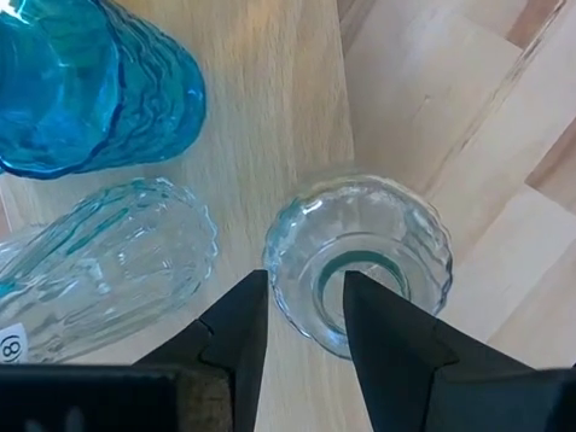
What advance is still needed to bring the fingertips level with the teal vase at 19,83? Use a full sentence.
The forward distance from the fingertips along the gripper's pointing direction to the teal vase at 19,83 is 7 millimeters.
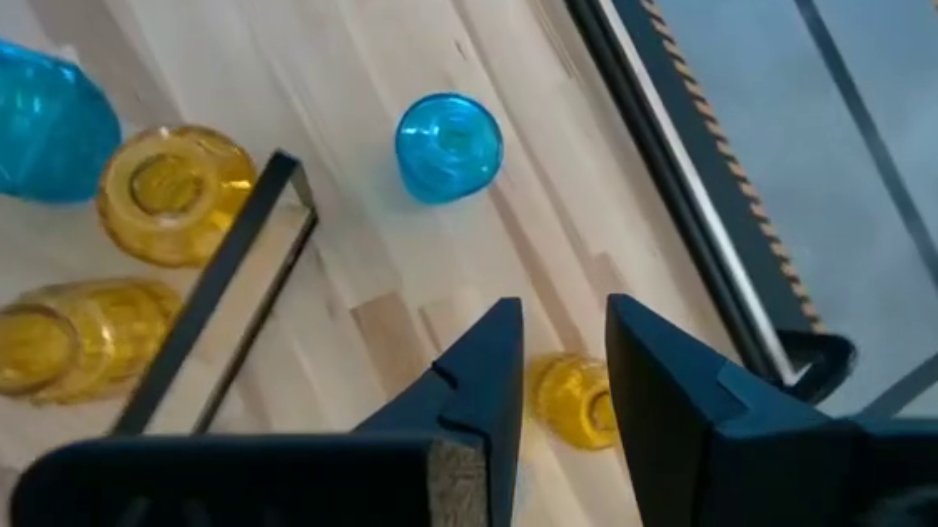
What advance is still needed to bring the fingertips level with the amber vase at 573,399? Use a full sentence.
The forward distance from the fingertips along the gripper's pointing direction to the amber vase at 573,399 is 193 millimeters.
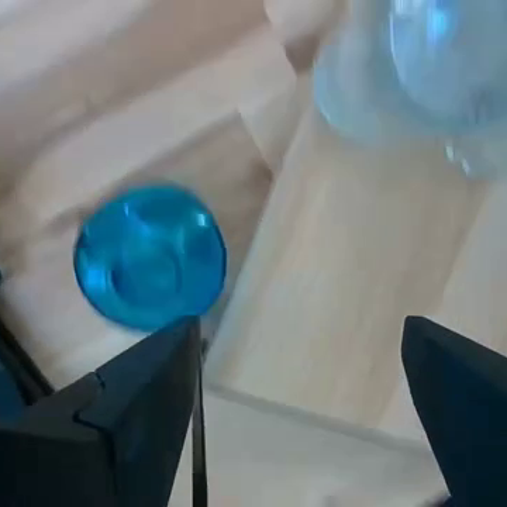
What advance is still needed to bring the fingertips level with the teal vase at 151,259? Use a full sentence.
The forward distance from the fingertips along the gripper's pointing direction to the teal vase at 151,259 is 68 millimeters.
